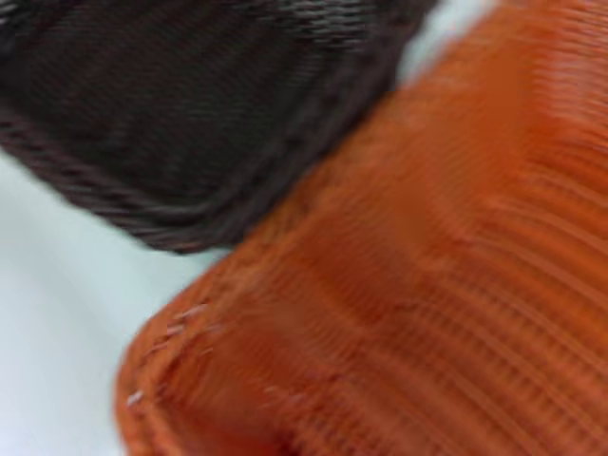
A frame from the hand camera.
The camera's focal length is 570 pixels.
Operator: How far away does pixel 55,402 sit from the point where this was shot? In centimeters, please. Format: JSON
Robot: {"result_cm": 34.8}
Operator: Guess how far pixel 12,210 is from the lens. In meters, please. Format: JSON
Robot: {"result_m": 0.408}
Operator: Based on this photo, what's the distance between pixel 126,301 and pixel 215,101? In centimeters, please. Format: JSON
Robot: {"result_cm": 15.2}
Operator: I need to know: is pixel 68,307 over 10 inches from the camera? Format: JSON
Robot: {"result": true}
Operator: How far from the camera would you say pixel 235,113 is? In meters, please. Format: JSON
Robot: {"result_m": 0.405}
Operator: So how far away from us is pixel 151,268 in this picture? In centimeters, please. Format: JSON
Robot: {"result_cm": 38.5}
